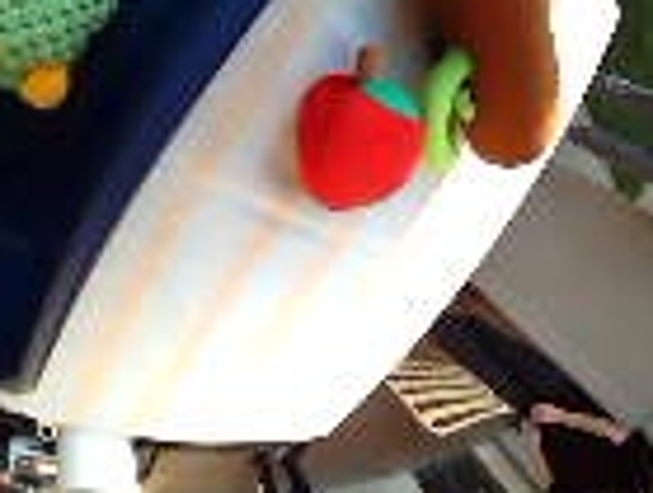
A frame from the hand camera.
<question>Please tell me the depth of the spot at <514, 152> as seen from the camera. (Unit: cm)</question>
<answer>About 23.3 centimetres</answer>
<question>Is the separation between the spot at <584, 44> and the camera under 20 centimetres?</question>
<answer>Nope</answer>
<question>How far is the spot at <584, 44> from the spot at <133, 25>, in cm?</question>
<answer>About 44.5 centimetres</answer>
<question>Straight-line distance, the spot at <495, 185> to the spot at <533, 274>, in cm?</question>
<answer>About 156.1 centimetres</answer>
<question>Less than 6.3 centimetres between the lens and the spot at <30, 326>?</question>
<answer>Nope</answer>
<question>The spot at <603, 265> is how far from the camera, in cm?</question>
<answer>About 140.5 centimetres</answer>
